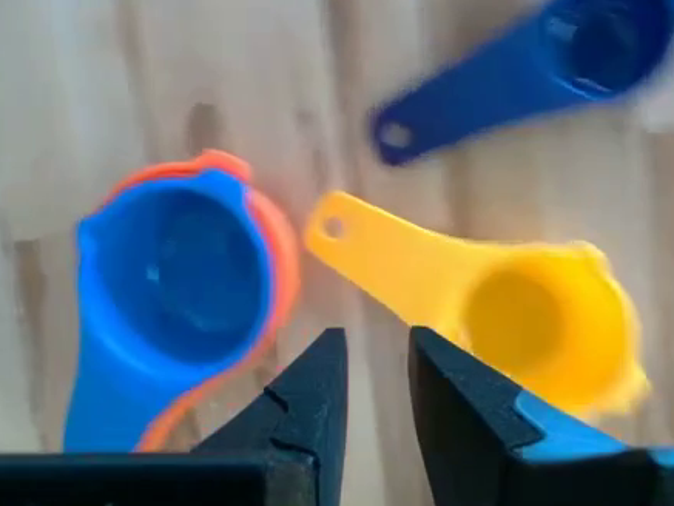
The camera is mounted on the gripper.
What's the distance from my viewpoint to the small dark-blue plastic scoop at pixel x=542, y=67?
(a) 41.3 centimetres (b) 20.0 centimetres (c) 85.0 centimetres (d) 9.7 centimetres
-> b
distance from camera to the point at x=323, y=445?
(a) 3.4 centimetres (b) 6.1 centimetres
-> b
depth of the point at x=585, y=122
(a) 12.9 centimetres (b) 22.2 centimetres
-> b
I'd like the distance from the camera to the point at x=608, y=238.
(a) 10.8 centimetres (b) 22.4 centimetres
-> b
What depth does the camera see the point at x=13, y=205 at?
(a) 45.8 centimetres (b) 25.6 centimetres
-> b
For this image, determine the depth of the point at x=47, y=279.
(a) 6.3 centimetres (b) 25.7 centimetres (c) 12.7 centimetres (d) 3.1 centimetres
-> b
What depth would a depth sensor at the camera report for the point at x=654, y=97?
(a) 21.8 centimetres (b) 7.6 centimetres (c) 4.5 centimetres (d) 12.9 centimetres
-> a
